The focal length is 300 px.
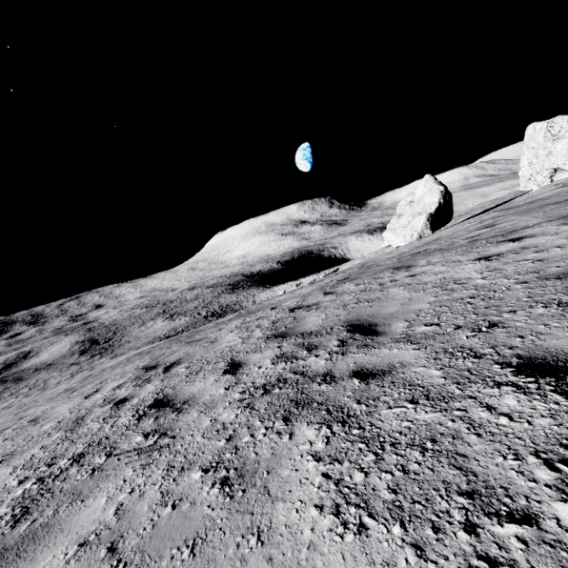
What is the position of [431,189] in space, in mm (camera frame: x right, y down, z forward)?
(14267, -9130, 29153)

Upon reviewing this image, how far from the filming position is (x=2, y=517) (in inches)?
101

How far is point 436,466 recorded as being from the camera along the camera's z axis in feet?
5.00

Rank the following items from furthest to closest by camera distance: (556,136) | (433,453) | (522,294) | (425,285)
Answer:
(556,136) → (425,285) → (522,294) → (433,453)

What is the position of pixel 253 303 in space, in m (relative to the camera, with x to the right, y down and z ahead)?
(-6.81, 4.44, 67.94)

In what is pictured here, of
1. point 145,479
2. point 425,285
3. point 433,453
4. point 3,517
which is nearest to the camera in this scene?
point 433,453

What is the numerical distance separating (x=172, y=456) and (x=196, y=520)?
3.06ft

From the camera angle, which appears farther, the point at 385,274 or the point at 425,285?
the point at 385,274

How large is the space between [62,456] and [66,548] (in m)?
1.85

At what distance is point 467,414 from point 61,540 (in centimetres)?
271

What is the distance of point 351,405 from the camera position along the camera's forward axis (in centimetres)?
236

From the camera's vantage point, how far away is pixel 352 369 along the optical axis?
299 cm

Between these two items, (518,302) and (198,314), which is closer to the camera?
(518,302)

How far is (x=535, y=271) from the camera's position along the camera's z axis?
3.87 m

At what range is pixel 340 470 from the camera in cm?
174

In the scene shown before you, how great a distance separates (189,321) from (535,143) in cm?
6284

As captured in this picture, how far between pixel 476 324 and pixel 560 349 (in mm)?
873

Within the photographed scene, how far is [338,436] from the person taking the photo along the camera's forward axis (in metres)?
2.05

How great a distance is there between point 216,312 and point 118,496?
226ft

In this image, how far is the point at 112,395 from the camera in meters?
5.66

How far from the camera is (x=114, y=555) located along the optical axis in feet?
5.68

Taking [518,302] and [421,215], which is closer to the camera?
[518,302]

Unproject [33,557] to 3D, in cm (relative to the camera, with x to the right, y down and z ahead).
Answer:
(-157, 172, 196)
